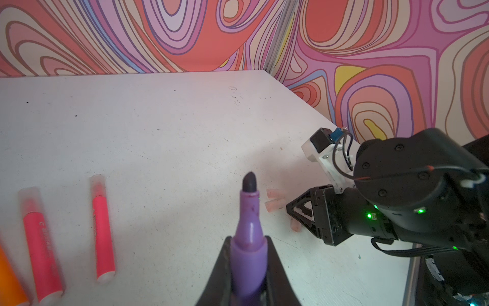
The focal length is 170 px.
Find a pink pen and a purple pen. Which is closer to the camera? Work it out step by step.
Pink pen: pixel (106, 265), depth ≈ 18.6 cm
Purple pen: pixel (248, 241), depth ≈ 6.2 cm
Comparison: 6.2 < 18.6
Closer: purple pen
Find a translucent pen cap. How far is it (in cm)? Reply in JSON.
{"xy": [97, 180], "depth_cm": 24.7}
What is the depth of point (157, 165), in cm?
30.0
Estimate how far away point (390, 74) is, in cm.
53.3
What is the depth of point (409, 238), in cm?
16.9
